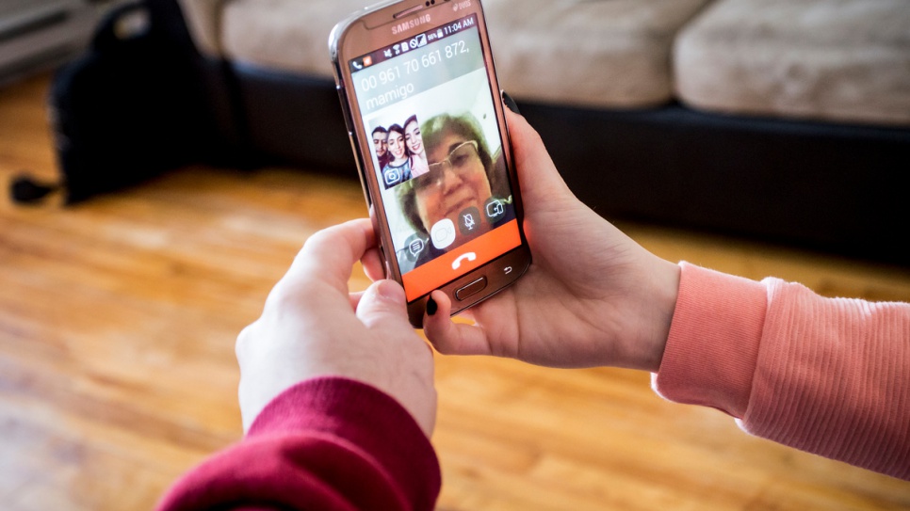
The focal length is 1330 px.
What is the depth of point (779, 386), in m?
0.565
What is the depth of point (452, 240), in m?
0.613
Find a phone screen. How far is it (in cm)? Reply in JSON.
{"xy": [438, 152], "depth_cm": 58.7}
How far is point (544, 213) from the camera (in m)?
0.616
